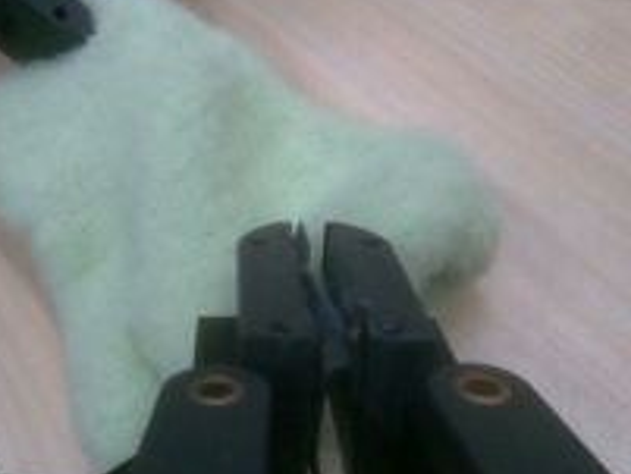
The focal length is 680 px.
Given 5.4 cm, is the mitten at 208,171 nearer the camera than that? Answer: No.
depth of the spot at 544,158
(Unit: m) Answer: 0.147 m.
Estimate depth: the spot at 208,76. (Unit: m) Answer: 0.119 m.
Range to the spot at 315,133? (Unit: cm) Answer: 12.5 cm.
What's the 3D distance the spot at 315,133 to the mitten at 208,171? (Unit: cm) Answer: 2.7 cm.
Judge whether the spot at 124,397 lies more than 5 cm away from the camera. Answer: Yes.
